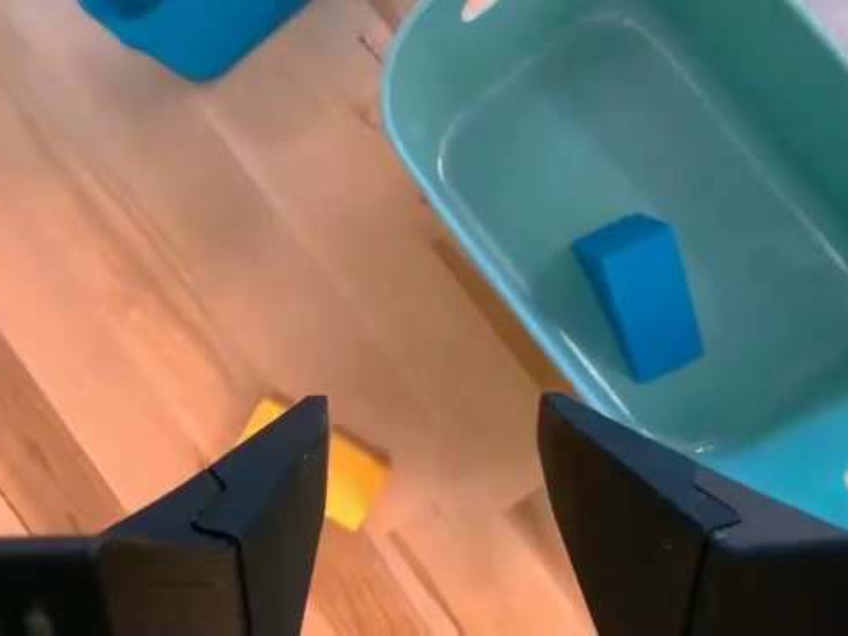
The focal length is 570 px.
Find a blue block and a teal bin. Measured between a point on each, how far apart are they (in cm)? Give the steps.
Blue block: at (640, 294), depth ≈ 22.5 cm
Teal bin: at (728, 159), depth ≈ 24.1 cm
Difference in the image plane ≈ 7.3 cm
Depth difference = 24.1 − 22.5 = 1.6 cm
Straight-line distance = √(difference in the image plane² + depth difference²) = √(7.3² + 1.6²) = 7.5 cm
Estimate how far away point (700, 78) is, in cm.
24.2
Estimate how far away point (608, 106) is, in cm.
24.6
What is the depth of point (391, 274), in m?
0.254
